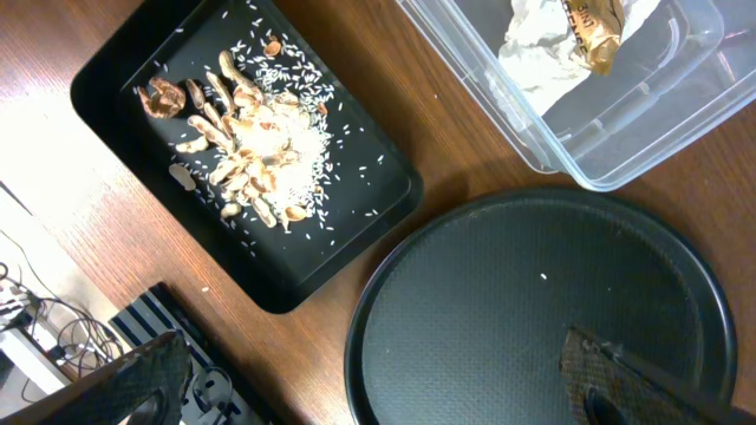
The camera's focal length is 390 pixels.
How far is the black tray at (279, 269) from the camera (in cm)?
35.5
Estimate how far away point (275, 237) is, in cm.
37.5
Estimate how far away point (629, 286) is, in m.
0.36
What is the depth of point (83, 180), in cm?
37.3
